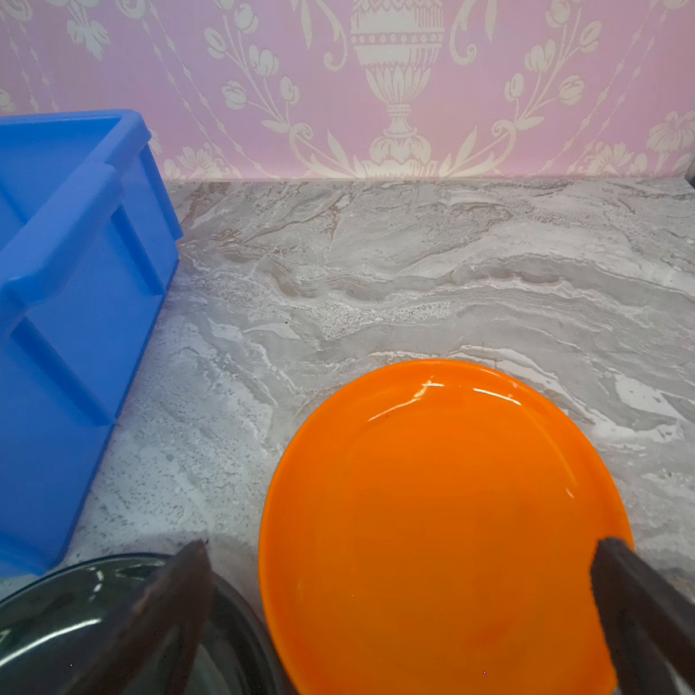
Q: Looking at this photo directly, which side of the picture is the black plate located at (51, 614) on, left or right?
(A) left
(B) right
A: A
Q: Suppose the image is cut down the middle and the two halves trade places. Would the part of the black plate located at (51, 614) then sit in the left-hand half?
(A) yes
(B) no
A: B
